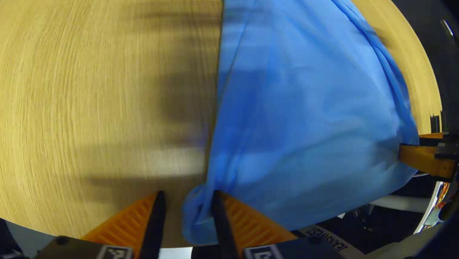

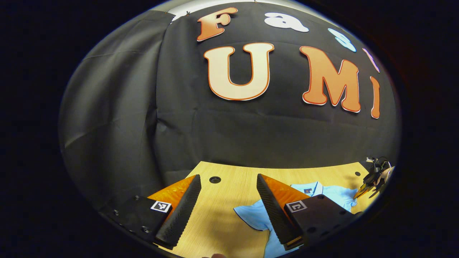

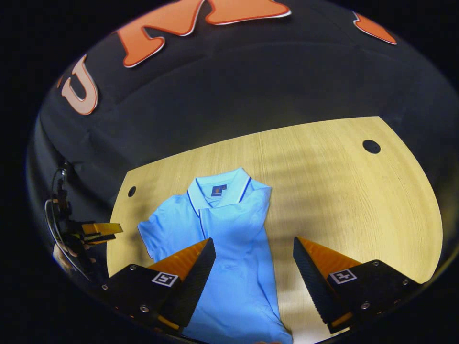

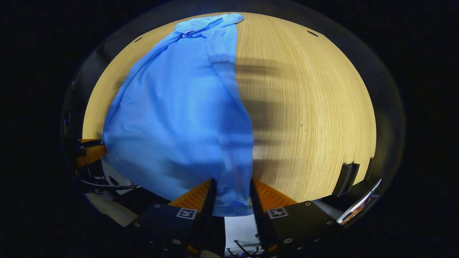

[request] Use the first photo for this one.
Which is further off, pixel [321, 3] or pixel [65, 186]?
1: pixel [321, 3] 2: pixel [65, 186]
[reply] 1
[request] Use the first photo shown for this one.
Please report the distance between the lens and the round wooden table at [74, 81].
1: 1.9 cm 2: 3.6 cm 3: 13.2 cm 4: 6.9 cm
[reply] 3
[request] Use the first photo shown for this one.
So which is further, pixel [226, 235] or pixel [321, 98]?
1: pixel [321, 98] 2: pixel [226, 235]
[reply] 1
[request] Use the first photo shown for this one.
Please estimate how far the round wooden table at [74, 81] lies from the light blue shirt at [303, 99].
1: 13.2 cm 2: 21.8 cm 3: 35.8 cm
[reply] 2
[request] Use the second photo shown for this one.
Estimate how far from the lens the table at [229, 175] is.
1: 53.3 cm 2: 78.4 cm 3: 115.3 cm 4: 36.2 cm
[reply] 1
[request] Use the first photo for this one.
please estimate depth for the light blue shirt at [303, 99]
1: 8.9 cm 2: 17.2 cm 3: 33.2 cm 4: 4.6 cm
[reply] 2
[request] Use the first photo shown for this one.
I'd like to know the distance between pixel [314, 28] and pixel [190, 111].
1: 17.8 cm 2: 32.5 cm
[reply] 1
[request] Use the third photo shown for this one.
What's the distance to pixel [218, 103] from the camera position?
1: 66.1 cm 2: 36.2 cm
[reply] 2
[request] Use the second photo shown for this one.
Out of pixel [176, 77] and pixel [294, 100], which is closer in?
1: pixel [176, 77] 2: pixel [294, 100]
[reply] 2
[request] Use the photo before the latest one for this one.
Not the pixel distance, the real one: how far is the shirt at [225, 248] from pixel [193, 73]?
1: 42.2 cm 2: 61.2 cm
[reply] 1
